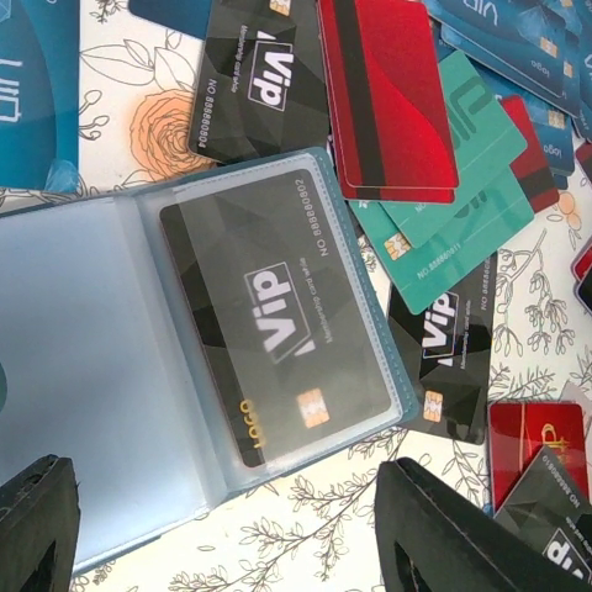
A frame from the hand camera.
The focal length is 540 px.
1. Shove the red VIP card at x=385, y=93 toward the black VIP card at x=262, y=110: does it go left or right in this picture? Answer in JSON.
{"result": "left"}
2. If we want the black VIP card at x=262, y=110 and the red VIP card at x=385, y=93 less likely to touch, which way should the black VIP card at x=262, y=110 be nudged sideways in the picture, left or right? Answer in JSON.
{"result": "left"}
